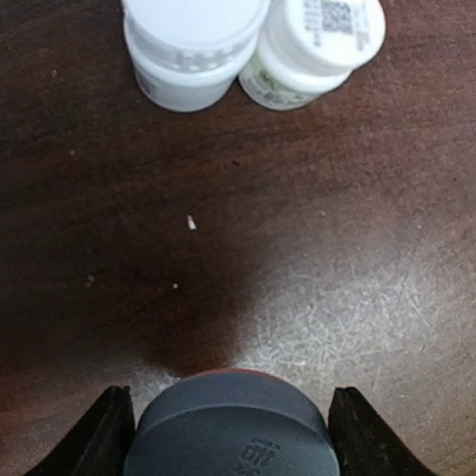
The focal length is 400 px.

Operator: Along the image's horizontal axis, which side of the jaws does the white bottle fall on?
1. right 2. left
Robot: 1.
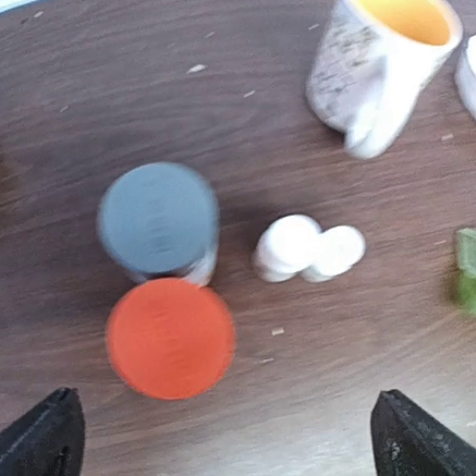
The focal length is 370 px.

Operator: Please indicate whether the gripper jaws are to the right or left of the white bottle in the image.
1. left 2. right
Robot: 1.
